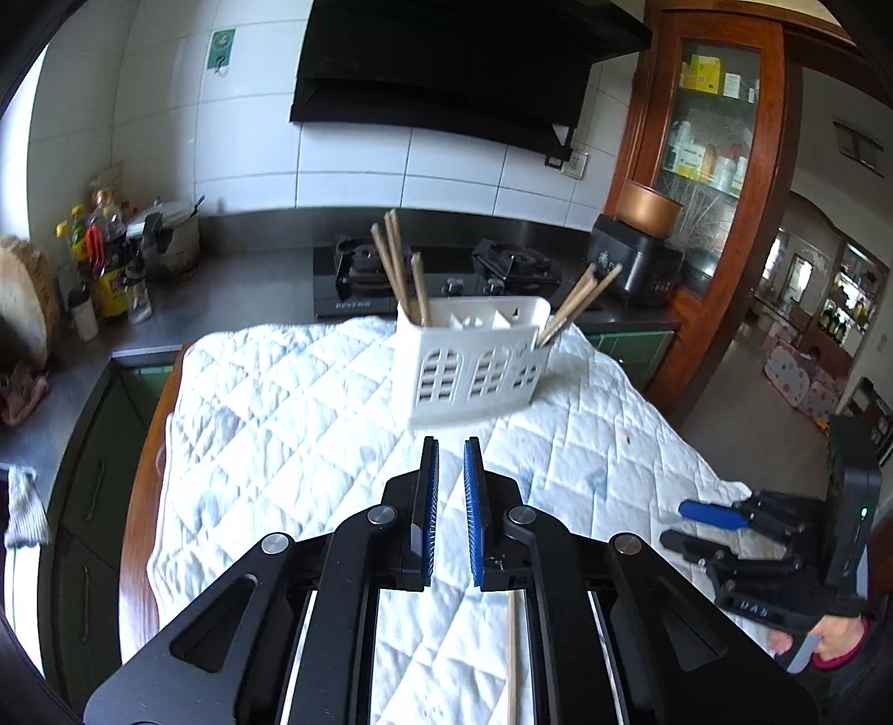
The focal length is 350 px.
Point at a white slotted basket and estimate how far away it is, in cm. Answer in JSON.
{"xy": [475, 366], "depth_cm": 37.4}
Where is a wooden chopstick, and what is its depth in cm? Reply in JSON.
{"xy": [423, 308], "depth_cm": 33.9}
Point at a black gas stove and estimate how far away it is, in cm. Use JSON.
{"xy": [351, 285], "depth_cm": 73.9}
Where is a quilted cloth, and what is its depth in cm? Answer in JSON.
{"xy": [283, 434], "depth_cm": 36.0}
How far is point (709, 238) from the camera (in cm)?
90.2
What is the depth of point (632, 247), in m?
0.891
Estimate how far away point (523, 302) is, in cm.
42.9
